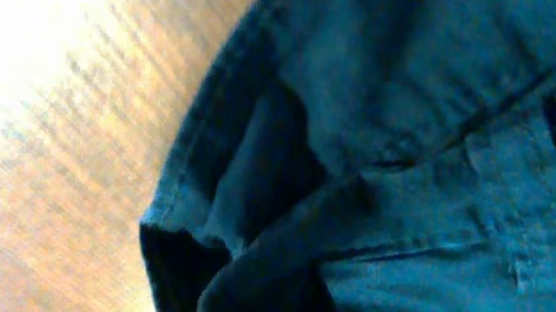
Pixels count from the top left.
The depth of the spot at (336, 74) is 72 mm.
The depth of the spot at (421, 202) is 84 mm.
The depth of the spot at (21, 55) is 84 mm.
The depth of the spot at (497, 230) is 85 mm.
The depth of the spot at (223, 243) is 94 mm.
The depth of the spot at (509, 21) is 65 mm.
